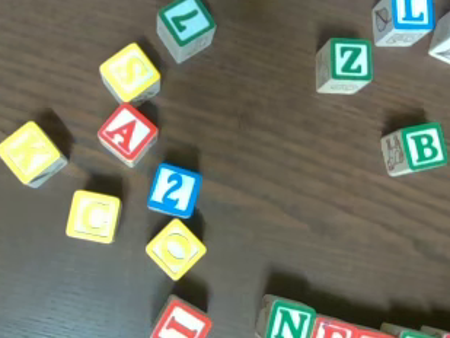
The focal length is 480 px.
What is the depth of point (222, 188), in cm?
34.2
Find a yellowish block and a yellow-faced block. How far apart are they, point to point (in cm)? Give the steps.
Yellowish block: at (130, 75), depth: about 31.1 cm
Yellow-faced block: at (176, 249), depth: about 30.8 cm
Gap across the image: about 11.9 cm
Depth gap = 31.1 - 30.8 = 0.3 cm
Distance = sqrt(gap across the image^2 + depth gap^2) = sqrt(11.9^2 + 0.3^2) = 11.9 cm
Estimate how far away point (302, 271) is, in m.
0.344
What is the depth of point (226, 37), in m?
0.349
